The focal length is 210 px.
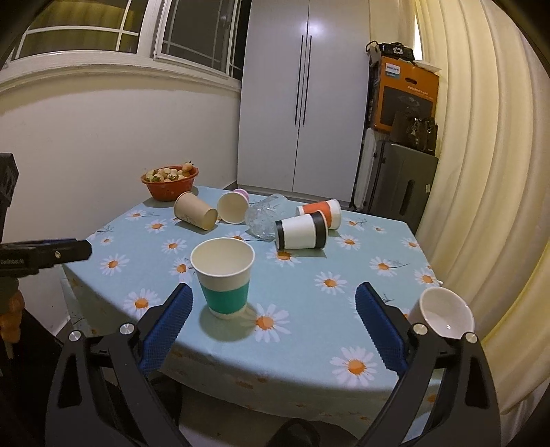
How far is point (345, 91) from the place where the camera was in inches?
50.77

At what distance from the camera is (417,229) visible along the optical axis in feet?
3.669

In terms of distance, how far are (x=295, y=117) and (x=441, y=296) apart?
5.245ft

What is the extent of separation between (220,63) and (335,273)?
159.3 centimetres

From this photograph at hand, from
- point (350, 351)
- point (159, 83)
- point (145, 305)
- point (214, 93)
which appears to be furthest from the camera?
point (214, 93)

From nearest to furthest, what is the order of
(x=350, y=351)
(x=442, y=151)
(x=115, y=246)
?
(x=350, y=351) → (x=115, y=246) → (x=442, y=151)

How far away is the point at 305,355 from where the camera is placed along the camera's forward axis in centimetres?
21.9

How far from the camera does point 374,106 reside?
3.820 feet

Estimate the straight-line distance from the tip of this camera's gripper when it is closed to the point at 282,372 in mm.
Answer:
145

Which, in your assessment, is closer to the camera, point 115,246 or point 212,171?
point 115,246

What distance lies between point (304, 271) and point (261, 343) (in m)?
0.160

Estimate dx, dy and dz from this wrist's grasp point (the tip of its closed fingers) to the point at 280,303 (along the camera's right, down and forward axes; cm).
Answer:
(1.1, 7.3, 16.4)

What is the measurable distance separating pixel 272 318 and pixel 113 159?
2.732 feet

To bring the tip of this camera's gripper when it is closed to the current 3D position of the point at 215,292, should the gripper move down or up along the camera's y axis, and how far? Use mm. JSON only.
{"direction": "down", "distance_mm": 35}

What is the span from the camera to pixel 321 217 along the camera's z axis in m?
0.390

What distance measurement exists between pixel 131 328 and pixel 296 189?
1779mm

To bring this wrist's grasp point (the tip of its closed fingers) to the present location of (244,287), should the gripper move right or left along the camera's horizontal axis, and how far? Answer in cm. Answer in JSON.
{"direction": "left", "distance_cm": 3.4}

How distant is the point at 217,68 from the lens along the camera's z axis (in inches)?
45.40

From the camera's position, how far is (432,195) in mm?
975

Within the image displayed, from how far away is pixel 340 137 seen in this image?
148.0 cm

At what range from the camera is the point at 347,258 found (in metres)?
0.398

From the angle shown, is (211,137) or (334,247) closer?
(334,247)

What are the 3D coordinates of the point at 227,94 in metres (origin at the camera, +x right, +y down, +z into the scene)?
(-0.344, -1.019, 1.346)

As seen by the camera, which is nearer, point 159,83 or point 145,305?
point 145,305

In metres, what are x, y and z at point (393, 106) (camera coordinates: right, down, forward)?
(0.781, -0.788, 1.029)

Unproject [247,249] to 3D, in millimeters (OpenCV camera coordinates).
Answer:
(-30, 25, 253)

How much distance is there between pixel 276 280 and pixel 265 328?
95mm
